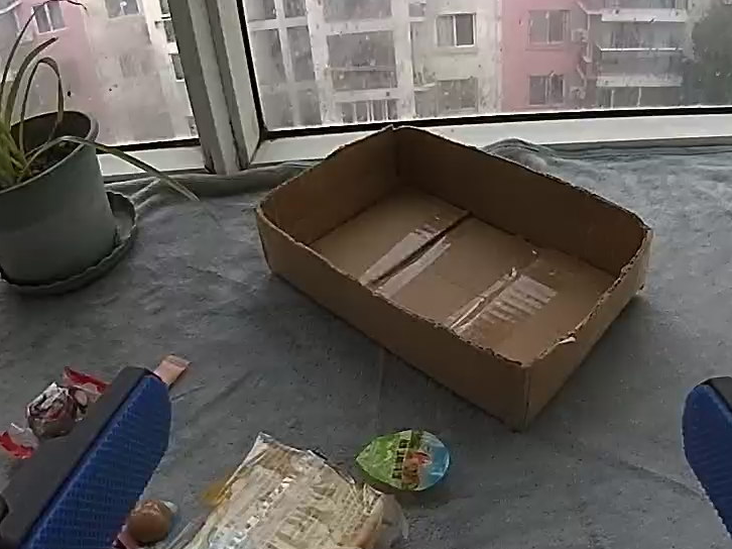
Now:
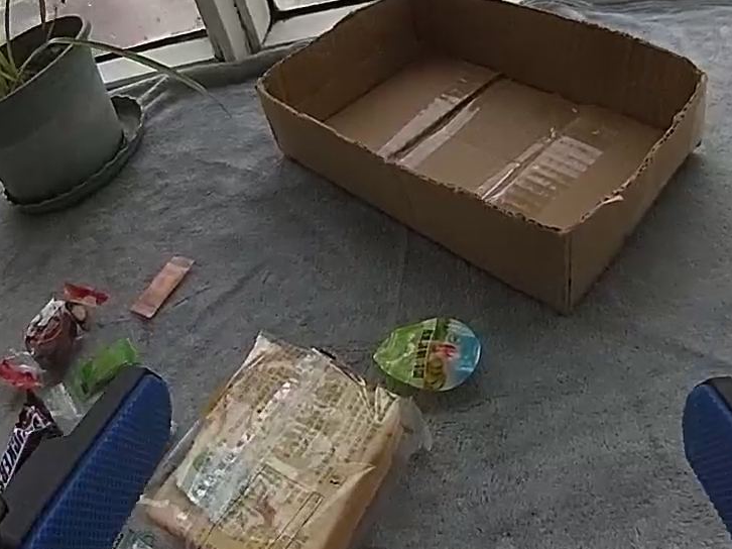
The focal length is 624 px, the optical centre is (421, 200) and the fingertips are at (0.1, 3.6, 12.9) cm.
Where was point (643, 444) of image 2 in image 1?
[585, 538]
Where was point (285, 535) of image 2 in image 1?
out of view
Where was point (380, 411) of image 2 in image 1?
[368, 505]
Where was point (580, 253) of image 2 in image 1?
[537, 382]
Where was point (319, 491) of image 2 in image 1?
out of view
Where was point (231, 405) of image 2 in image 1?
[237, 493]
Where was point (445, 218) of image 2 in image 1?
[418, 344]
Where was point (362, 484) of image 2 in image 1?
out of view
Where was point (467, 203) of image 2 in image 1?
[438, 332]
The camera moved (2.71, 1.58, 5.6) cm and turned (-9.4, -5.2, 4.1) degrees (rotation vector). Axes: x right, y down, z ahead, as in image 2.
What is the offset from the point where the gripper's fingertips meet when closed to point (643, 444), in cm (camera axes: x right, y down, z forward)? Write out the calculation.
Same point in image 1: (585, 538)
Lens distortion: too large to triangulate
Estimated depth ≈ 25.1 cm
Right of the camera ≈ 9.9 cm
Down from the camera ≈ 10.9 cm
Offset = (right, down, depth) − fingertips = (9.9, 10.9, 25.1) − (0.1, 3.6, 12.9) = (9.8, 7.3, 12.2) cm
Is that point where the fingertips would close? no
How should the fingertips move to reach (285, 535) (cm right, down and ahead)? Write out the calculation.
Same point in image 1: out of view, so can't triangulate
Estimated depth ≈ 21.0 cm
Right of the camera ≈ -5.2 cm
Down from the camera ≈ 12.8 cm
Offset = (right, down, depth) − fingertips = (-5.2, 12.8, 21.0) − (0.1, 3.6, 12.9) = (-5.3, 9.2, 8.1) cm
Is that point where the fingertips would close? no
